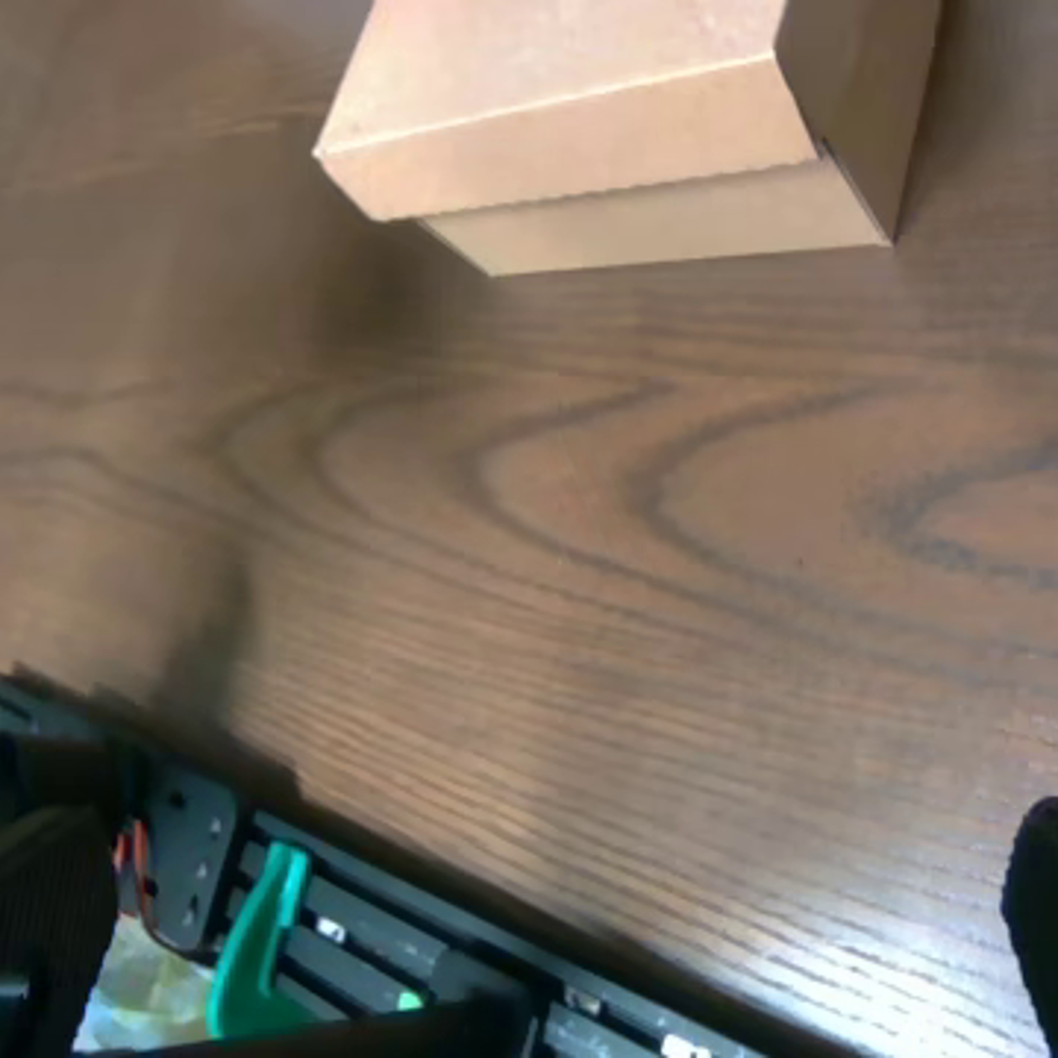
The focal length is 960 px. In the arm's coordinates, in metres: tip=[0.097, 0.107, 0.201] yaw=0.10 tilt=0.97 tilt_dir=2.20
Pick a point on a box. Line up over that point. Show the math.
Box: at (595, 133)
Where the gripper would land: (1018, 884)
Offset right in the image: about -0.070 m
Offset up in the image: about 0.222 m
Image right, in the arm's axes = (cos(yaw), sin(yaw)) = (cos(0.10), sin(0.10)) = (0.995, 0.100)
Image up, in the arm's axes = (-sin(yaw), cos(yaw)) = (-0.100, 0.995)
Move = offset right * image right + offset up * image up = -0.070 * (0.995, 0.100) + 0.222 * (-0.100, 0.995) = (-0.092, 0.214) m
Target = tip + move = (0.097, 0.107) + (-0.092, 0.214) = (0.005, 0.321) m
Length of the move = sqrt((-0.092)^2 + 0.214^2) = 0.233 m
Lined up to begin with (within 0.02 m)? 0.233 >= 0.02, so no
